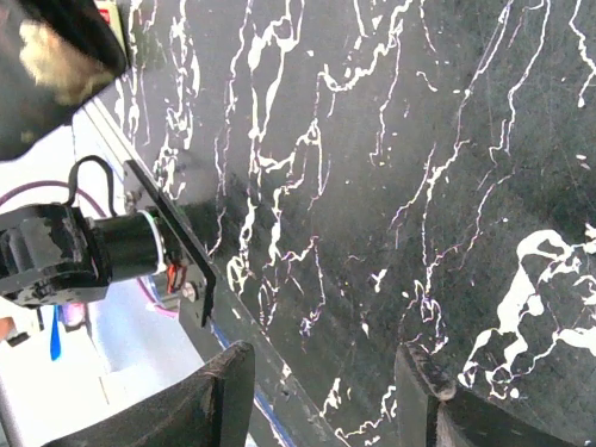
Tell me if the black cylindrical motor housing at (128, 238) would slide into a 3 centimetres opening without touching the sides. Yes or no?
No
